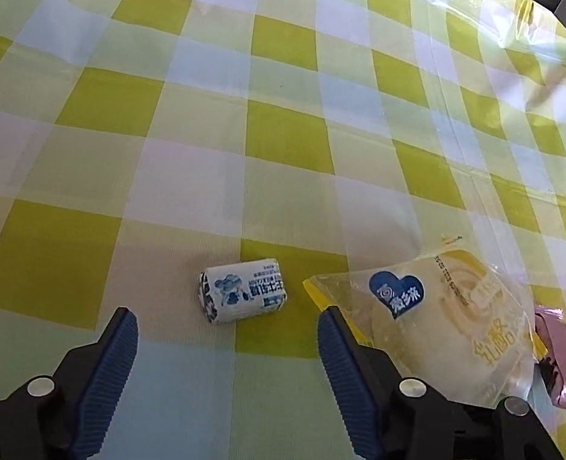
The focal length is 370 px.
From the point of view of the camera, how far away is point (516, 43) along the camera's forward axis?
39.6cm

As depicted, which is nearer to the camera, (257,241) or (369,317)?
(369,317)

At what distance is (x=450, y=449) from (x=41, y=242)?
0.16 metres

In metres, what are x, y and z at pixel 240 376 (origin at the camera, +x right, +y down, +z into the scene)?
(-0.015, 0.058, 0.138)

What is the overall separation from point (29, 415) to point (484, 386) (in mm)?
149

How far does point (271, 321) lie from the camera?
15.5 centimetres

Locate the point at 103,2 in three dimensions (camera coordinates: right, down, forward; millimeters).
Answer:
(-131, -176, 221)

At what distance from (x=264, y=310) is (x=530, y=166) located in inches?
13.54

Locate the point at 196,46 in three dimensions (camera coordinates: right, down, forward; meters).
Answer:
(-0.060, -0.136, 0.244)

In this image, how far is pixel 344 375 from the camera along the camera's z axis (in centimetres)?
9.3

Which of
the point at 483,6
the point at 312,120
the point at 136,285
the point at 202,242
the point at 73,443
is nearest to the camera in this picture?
the point at 73,443

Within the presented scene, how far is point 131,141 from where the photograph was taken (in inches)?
7.27

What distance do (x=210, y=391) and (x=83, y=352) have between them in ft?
0.20

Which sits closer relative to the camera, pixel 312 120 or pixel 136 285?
pixel 136 285

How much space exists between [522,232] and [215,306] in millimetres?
268

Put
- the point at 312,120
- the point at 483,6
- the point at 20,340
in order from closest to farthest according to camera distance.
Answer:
the point at 20,340, the point at 312,120, the point at 483,6

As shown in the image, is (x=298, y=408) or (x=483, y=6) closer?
(x=298, y=408)

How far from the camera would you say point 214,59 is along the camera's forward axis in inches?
9.60

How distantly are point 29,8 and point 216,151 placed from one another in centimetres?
17.5

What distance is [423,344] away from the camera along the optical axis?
4.95 inches

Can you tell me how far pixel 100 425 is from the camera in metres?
0.07

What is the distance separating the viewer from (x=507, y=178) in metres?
0.31

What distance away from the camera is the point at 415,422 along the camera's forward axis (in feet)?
0.23
